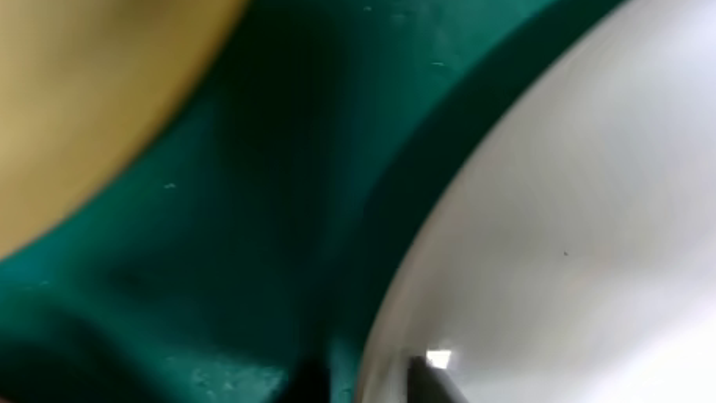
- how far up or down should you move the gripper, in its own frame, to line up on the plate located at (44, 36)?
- Up: 6.1 cm
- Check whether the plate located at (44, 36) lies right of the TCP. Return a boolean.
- False
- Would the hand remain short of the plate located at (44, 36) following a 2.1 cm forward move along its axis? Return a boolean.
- False
